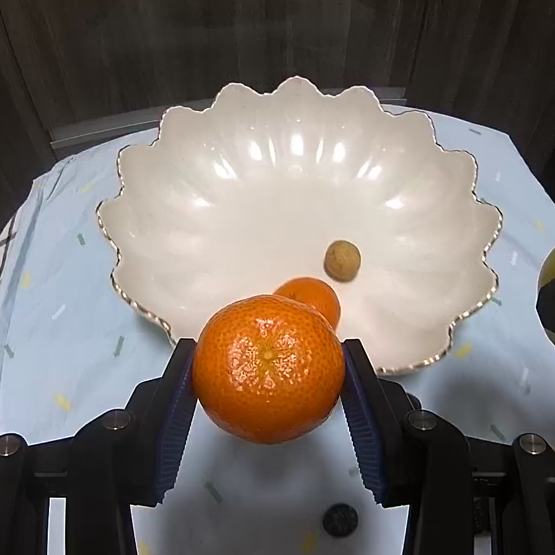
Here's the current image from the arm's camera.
Query: What gripper opening do I need for the mandarin located at (267, 357) in centimetres?
Result: 4.2
Query: Say the depth of the mandarin located at (267, 357). In centimetres, please.
Result: 9.6
Query: Where along the depth axis is the white scalloped bowl, counting from the camera in centimetres?
Result: 32.7
Query: depth of the small tan fruit located at (343, 259)
In centimetres, please.
Result: 26.5
